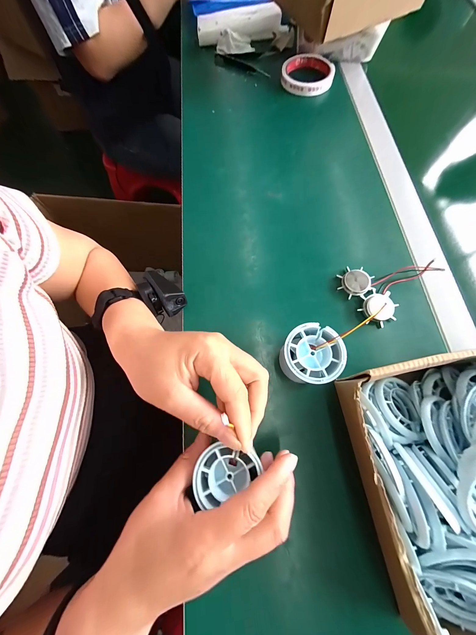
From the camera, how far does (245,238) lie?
0.312 m

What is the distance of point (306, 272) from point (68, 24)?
0.625 metres

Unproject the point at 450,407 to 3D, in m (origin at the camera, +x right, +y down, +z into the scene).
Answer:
(0.184, 0.078, 0.197)

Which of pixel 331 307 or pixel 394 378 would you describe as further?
pixel 331 307

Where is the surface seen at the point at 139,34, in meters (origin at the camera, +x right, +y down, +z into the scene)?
(-0.197, -0.567, 0.454)

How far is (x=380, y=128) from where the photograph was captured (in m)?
0.537

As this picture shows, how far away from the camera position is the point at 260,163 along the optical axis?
35.3 centimetres

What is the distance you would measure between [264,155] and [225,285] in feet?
0.759

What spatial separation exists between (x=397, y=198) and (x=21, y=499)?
913mm

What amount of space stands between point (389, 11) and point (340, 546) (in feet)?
2.273

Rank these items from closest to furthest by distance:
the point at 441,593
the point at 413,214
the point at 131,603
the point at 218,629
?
the point at 131,603 → the point at 441,593 → the point at 218,629 → the point at 413,214

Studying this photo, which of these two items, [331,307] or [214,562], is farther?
[331,307]

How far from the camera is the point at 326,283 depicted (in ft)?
0.949

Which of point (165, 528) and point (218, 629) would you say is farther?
point (218, 629)

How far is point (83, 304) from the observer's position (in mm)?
299

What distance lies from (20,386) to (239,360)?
0.164 m

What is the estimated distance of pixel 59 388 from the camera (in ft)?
0.647

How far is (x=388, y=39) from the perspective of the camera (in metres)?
1.259

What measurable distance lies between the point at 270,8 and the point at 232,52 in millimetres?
101

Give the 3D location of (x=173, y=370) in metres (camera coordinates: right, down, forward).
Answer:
(-0.048, 0.039, 0.170)

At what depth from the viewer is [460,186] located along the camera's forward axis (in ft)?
2.705

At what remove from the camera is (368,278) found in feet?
0.901

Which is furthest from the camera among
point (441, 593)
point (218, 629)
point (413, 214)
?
point (413, 214)
